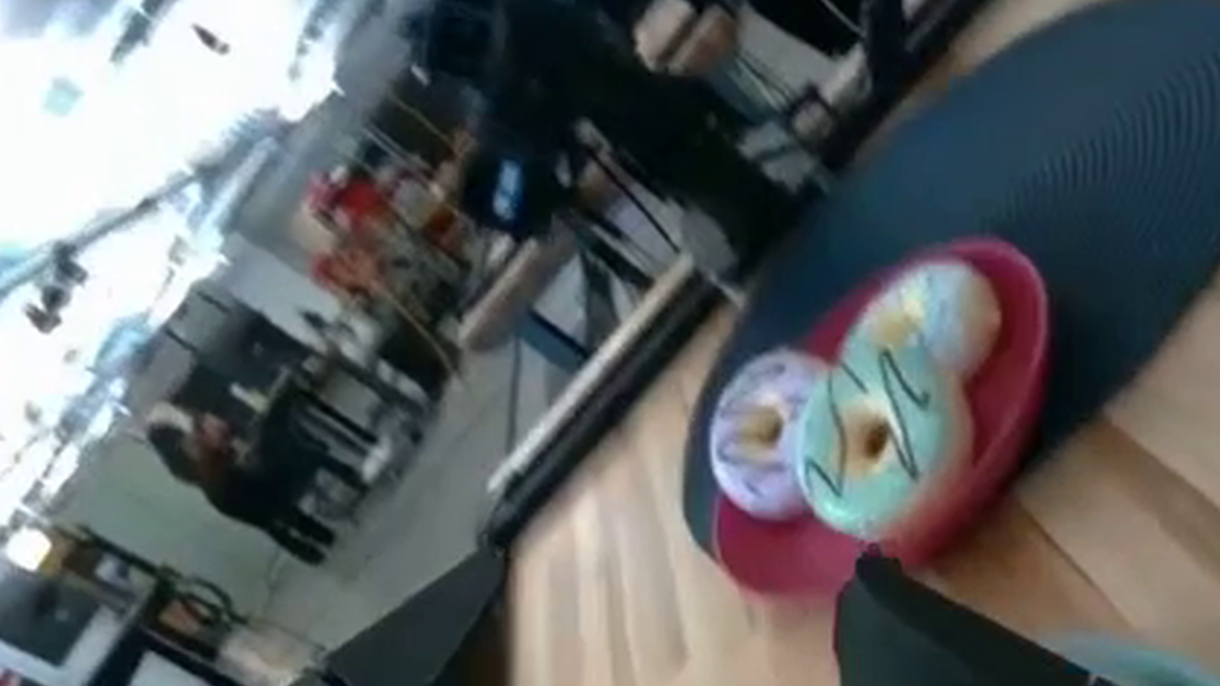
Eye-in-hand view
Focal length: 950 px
Is the small green donut at 885,427 wider than 6.3 cm across?
yes

Considering the location of the pale lilac-iced donut at 769,386, what displacement along the camera's left/right, up/down and forward/back would the small green donut at 885,427 need to reach it? Answer in centimetres.
left 3.5 cm; up 2.2 cm; forward 8.6 cm

